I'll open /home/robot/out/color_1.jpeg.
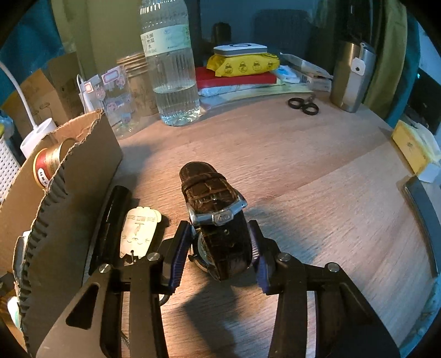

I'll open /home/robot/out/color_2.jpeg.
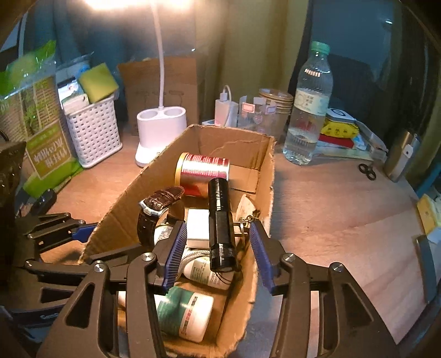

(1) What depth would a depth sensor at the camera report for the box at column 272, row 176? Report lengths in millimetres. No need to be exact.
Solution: I'd estimate 163 mm.
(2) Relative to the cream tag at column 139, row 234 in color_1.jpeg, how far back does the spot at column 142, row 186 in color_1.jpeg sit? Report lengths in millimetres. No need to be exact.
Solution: About 42 mm.
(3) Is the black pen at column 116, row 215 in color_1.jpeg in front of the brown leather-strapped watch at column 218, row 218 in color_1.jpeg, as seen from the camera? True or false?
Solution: False.
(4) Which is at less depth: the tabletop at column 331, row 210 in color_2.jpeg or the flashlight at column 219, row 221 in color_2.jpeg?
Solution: The flashlight sits closer.
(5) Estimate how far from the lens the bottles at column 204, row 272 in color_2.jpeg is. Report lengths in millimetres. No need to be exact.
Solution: About 127 mm.
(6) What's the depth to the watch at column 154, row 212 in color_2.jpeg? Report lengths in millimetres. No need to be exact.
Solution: About 131 mm from the camera.
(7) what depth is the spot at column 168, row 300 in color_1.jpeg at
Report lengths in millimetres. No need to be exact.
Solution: It's about 94 mm away.
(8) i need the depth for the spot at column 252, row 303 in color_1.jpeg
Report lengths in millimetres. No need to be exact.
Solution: 91 mm from the camera.
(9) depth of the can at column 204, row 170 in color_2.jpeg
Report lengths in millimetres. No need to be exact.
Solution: I'd estimate 184 mm.
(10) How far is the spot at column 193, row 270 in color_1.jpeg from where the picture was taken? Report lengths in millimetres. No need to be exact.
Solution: It's 109 mm away.
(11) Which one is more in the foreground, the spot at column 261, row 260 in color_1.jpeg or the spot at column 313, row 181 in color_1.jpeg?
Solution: Should be the spot at column 261, row 260 in color_1.jpeg.
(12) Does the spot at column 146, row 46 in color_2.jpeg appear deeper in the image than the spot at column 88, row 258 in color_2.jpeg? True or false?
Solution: True.
